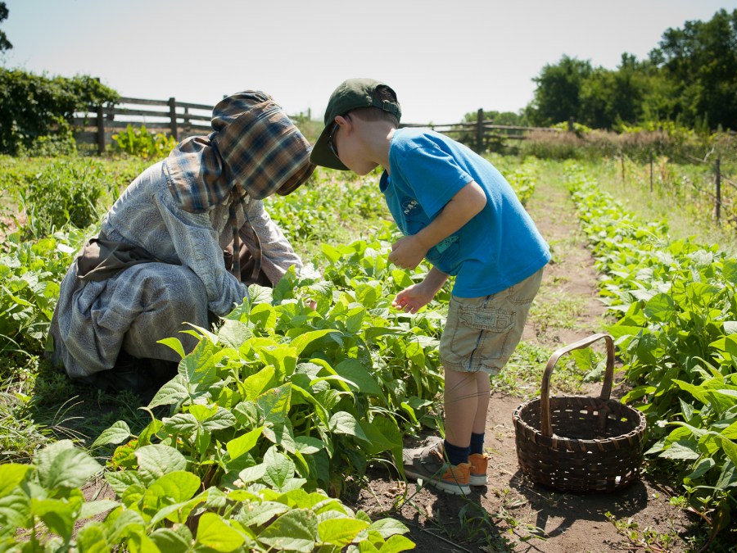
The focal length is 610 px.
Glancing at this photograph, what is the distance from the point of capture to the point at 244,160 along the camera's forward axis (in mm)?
2526

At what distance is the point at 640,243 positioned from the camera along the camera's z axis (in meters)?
4.51

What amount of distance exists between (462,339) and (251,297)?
758 millimetres

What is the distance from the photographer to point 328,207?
265 inches

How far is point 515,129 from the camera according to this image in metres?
25.1

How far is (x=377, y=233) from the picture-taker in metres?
4.81

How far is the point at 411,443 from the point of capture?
7.96 ft

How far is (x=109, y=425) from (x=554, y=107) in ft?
188

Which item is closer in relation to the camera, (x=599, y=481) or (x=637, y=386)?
(x=599, y=481)

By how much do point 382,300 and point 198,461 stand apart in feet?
3.71

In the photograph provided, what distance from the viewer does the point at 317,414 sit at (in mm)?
1615

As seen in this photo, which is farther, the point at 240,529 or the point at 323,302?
the point at 323,302

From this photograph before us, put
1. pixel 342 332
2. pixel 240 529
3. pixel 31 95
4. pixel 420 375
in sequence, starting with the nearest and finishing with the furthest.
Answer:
pixel 240 529 → pixel 342 332 → pixel 420 375 → pixel 31 95

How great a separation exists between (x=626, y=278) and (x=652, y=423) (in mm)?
1380

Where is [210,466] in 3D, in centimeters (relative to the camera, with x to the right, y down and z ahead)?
(-37, 45, 144)

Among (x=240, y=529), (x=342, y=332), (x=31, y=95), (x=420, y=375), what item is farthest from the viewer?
(x=31, y=95)

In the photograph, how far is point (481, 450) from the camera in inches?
88.6

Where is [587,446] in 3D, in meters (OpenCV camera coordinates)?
(0.72, 0.56, 2.02)

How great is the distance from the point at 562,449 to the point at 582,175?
11881 millimetres

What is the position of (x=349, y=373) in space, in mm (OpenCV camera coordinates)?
(-55, 279, 1745)

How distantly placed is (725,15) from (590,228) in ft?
200

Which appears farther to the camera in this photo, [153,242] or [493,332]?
[153,242]

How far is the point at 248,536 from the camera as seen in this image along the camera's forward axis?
112 centimetres
